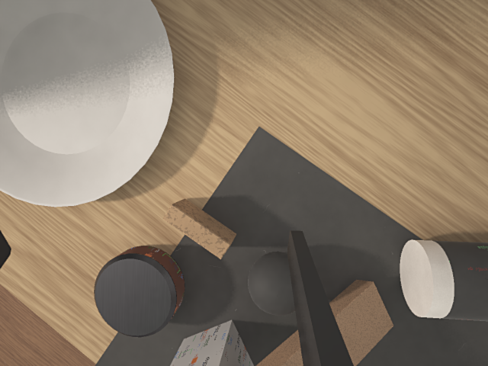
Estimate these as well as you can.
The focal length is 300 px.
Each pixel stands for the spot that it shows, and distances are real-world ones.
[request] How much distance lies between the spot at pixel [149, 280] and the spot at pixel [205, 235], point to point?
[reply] 7 centimeters
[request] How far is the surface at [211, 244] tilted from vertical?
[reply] 90 degrees
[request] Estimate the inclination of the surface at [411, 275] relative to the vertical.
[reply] 0 degrees
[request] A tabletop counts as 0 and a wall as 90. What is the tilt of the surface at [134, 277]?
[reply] 0 degrees
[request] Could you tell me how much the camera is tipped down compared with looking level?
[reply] 82 degrees
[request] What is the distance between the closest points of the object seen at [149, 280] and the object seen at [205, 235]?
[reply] 4 centimeters
